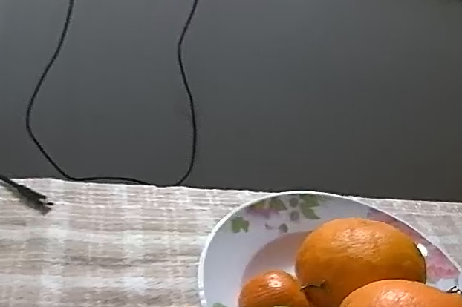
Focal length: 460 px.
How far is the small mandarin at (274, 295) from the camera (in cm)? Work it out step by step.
Real size ~ 3.1 cm
Endpoints: (238, 304), (300, 289)
Size in pixels = sqrt((300 - 238)**2 + (304 - 289)**2) = 64 px
Depth = focal length * real size / size in pixels = 460 * 3.1 / 64 = 22.3 cm
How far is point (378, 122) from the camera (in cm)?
68.2
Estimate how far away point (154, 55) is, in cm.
52.6
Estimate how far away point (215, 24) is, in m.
0.52
